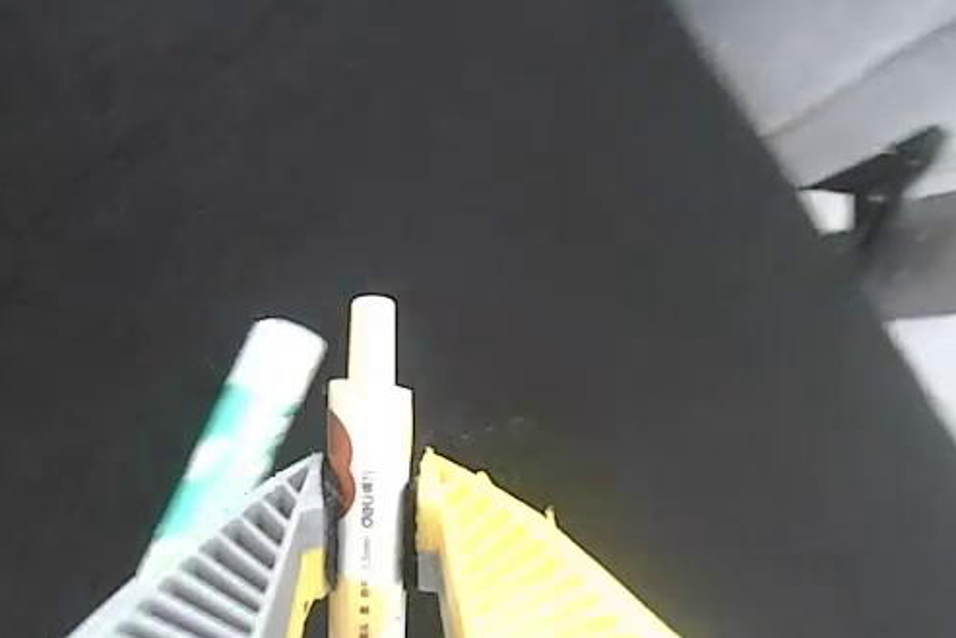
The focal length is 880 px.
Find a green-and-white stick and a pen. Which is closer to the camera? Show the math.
Green-and-white stick: pixel (239, 425), depth ≈ 25.9 cm
Pen: pixel (371, 452), depth ≈ 13.3 cm
Depths: 13.3 < 25.9
Answer: pen
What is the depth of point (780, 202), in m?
0.401
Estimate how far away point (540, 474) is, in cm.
32.2
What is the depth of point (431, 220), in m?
0.309
